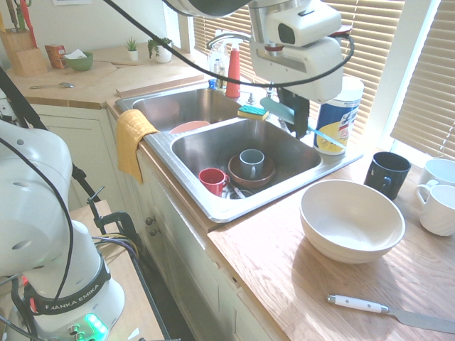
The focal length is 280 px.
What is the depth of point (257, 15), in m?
0.37
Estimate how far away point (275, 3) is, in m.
0.34
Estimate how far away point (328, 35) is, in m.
0.33
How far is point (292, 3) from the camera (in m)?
0.34
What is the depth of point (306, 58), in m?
0.34
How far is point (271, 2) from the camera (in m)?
0.34
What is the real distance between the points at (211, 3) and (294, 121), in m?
0.23
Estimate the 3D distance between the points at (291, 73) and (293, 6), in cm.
8.4
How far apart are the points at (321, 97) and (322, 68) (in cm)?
3.7
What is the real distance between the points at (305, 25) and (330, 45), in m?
0.04
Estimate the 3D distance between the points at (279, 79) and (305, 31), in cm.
12.0
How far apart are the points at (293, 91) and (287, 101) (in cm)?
4.0
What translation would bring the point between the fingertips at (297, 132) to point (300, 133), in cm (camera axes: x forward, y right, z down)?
-1.9, 0.0, 0.4
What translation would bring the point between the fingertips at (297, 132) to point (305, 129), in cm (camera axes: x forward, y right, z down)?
-2.0, 0.9, -0.2
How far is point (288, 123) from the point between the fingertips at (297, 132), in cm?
2.3
